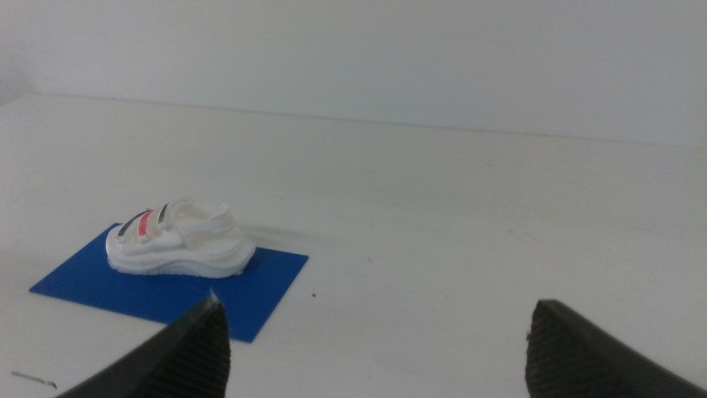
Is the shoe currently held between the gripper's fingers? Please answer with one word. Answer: No
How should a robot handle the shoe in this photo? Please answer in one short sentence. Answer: It should grip the shoe firmly but gently, so that the upper is not crushed.
Camera view: the shoe located at 177,239 left or right of the gripper? Answer: Left
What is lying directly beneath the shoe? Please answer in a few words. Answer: A flat blue mat or sheet
Along the gripper's pointing direction, how far is the fingertip plane from the shoe located at 177,239? Spell it out. Answer: Twenty-four centimetres
